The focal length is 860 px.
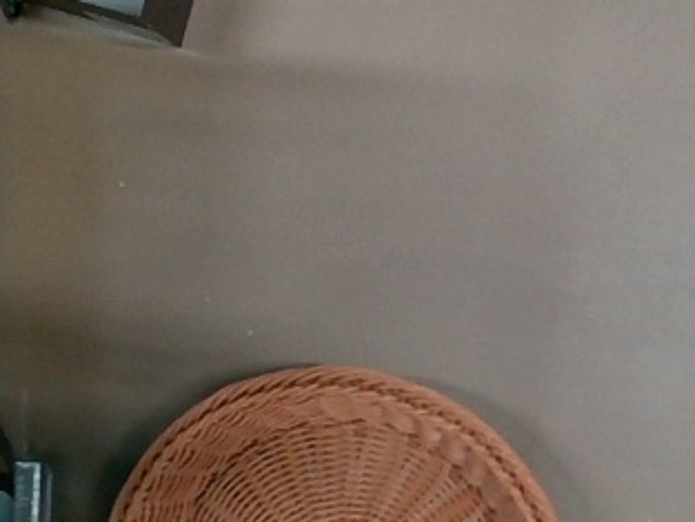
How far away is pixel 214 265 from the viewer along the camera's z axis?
1.880 ft

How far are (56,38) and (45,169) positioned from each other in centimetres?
8.5

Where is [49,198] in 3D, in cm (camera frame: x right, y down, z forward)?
(-19.6, -4.0, 59.3)

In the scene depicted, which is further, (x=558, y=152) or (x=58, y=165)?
(x=58, y=165)

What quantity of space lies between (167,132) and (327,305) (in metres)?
0.154

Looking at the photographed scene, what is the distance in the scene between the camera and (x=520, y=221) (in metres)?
0.542

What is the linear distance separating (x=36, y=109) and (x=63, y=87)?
0.023 m

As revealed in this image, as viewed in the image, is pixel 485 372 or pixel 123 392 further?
pixel 123 392

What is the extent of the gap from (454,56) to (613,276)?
0.170 metres

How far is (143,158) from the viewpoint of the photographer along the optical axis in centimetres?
58.3

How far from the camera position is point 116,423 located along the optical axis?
0.580m

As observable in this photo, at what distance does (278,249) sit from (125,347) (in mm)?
123

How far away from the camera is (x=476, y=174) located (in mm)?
547

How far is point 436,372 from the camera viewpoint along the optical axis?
1.792ft

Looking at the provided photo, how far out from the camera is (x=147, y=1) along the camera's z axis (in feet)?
1.697

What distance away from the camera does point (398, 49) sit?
0.558 meters

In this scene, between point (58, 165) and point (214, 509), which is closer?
point (214, 509)

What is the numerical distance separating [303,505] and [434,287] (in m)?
0.162

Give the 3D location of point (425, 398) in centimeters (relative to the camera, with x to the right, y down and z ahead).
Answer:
(4.5, 8.0, 49.0)

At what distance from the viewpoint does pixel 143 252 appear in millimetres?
581

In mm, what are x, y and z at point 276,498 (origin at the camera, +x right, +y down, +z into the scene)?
(-45, 152, 544)
